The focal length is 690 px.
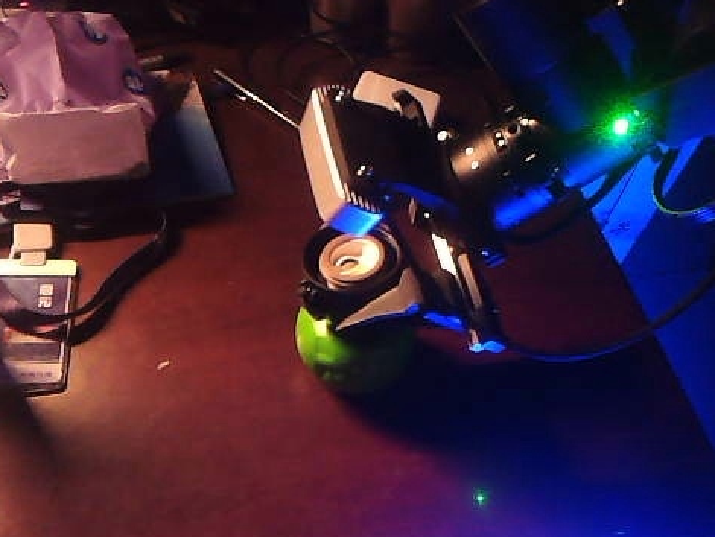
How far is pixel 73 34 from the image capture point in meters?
0.56

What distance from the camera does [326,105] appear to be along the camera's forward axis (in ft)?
1.08

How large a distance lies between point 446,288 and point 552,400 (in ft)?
0.62

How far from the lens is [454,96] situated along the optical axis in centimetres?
70.1

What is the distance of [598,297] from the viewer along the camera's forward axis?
563 millimetres

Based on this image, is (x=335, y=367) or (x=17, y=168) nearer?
(x=335, y=367)

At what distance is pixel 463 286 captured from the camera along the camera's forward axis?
36.8 cm

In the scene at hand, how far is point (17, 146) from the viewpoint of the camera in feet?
1.69

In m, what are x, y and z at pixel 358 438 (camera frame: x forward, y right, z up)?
(0.470, 0.000, -0.117)

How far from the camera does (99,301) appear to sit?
1.684 feet

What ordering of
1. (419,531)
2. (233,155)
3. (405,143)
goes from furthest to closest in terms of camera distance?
(233,155) > (419,531) > (405,143)

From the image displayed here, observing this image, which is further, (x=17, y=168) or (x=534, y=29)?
(x=17, y=168)

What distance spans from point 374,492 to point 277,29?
0.49 meters

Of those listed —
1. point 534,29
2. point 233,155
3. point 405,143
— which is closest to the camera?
point 534,29

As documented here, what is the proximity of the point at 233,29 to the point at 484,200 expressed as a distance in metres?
0.46

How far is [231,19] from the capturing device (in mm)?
727

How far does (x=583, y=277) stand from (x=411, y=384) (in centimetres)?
18.7

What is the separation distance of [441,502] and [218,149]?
352 millimetres

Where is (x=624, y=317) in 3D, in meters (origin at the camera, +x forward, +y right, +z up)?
(0.553, 0.220, -0.040)

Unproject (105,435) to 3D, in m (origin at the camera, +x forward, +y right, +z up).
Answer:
(0.457, -0.162, -0.109)

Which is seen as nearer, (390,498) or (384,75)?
(390,498)

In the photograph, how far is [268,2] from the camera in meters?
0.75

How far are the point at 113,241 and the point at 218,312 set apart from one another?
0.340 ft
